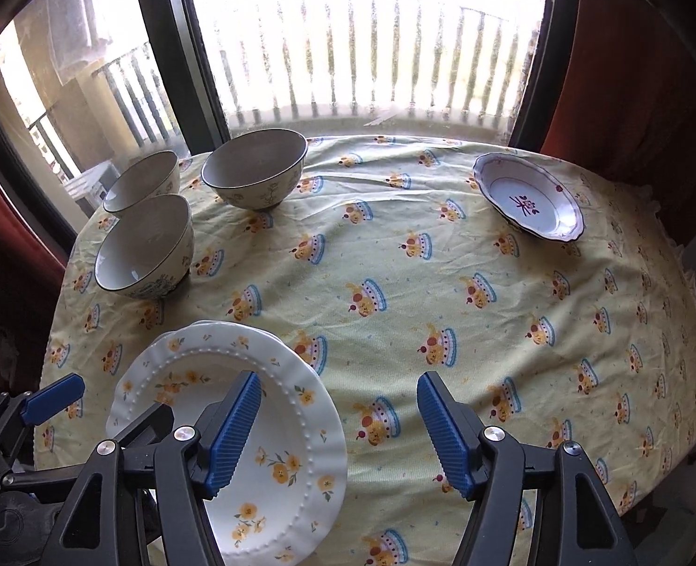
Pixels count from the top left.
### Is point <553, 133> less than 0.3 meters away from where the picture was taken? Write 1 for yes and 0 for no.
0

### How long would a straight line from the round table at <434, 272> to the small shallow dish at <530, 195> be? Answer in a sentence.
They're about 0.230 meters apart.

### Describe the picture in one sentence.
Black grippers with blue pads reach over a table with a patterned cloth that holds bowls, floral plates and a small dish.

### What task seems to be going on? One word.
Tidying

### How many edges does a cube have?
12 edges

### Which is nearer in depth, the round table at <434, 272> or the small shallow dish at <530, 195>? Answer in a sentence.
That would be the round table.

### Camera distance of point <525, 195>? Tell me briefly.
Somewhere near 0.351 meters.

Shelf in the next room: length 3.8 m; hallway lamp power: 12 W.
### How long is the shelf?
3.8 m

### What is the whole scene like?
A table covered with a pale patterned cloth stands by a bright window, with a railing visible outside. Three bowls sit at the back left, white floral plates are at the front left, and a small shallow dish is at the back right. Dark gripper jaws with blue pads come in from the bottom edge.

